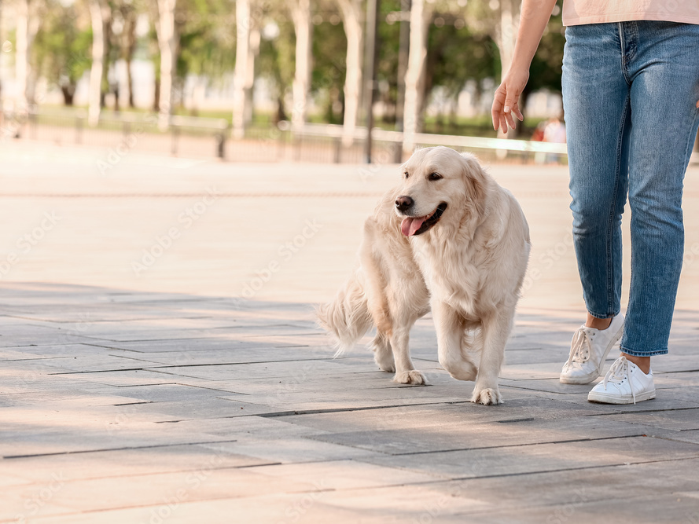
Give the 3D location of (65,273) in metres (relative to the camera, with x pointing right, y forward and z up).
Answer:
(-2.20, 8.49, -0.09)

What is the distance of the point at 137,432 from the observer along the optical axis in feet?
12.4

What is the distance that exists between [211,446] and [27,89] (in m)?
55.4

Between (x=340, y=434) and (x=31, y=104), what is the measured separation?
56.6 m

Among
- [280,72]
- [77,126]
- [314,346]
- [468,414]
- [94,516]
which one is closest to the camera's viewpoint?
[94,516]

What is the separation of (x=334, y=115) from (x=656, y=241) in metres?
62.1

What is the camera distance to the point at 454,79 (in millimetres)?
60908

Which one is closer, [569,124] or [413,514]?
[413,514]

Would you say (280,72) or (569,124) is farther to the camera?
(280,72)

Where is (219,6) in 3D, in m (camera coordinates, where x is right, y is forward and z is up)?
(-6.44, 54.40, 12.68)

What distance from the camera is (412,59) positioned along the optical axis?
4497 cm

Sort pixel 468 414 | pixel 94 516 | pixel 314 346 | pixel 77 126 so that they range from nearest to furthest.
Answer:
pixel 94 516
pixel 468 414
pixel 314 346
pixel 77 126

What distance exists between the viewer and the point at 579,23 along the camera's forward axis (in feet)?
15.9

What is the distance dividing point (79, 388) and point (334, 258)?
18.7 ft

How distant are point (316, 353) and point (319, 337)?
483 mm

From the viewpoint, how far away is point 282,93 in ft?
197

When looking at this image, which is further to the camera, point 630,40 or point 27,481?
point 630,40

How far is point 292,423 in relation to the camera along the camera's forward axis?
4.02 meters

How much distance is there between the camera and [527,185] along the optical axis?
21001mm

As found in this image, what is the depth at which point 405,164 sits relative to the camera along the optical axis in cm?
473

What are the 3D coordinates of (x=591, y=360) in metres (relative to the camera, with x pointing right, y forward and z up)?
(1.12, 5.09, -0.46)

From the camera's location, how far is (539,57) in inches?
2169

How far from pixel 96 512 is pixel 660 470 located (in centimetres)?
181
